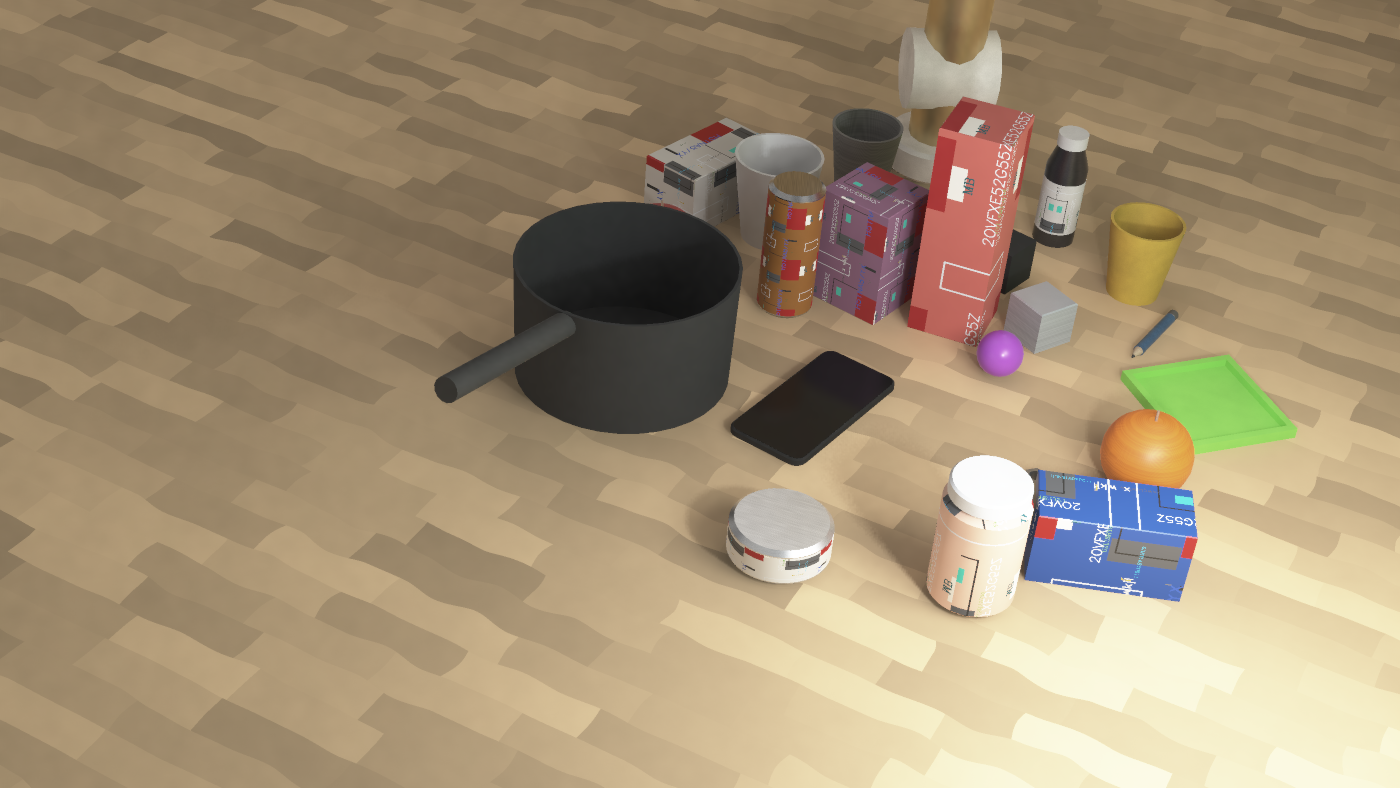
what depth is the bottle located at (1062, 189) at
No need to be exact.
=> 1.9 metres.
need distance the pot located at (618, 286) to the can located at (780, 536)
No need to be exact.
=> Approximately 0.4 metres.
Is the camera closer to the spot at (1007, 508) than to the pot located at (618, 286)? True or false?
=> true
